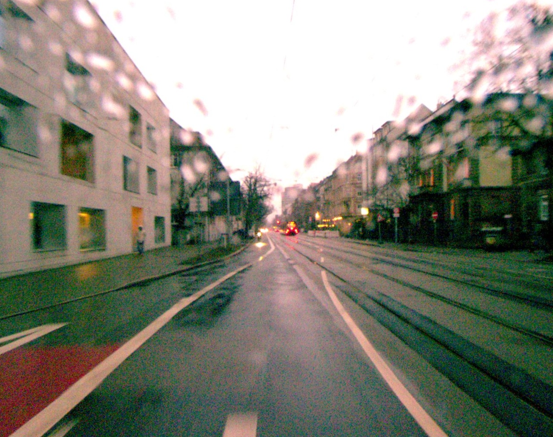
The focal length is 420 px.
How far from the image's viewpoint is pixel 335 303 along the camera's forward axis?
8.93 meters

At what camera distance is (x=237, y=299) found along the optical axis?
10.1 metres

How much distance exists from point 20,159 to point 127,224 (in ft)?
36.5

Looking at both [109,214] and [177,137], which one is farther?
[177,137]

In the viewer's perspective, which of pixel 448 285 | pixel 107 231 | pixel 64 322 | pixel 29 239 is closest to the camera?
pixel 64 322

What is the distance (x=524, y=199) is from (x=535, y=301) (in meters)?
27.1

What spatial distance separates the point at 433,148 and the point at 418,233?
45.4 ft

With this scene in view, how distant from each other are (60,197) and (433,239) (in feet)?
103

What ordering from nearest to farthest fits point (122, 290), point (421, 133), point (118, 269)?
point (122, 290)
point (118, 269)
point (421, 133)

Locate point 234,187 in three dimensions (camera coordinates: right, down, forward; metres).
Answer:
(-3.78, -2.71, 37.33)

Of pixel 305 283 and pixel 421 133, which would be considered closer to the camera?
pixel 305 283

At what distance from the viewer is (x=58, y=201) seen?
17.5m

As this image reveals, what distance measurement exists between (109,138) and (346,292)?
18048 millimetres

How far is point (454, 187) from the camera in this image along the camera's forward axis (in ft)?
134

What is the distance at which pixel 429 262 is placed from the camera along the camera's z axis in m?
18.7

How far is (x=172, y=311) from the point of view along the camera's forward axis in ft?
29.4

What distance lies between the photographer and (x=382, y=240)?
47537 mm

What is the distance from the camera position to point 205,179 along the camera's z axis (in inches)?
1897

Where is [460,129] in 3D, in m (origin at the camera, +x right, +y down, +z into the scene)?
(17.94, -8.66, 41.06)

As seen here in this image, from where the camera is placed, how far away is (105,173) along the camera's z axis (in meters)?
22.5

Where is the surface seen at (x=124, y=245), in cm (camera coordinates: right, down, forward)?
(-918, 166, 2502)

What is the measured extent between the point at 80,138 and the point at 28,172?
6467 mm

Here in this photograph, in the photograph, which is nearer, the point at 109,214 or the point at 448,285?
the point at 448,285
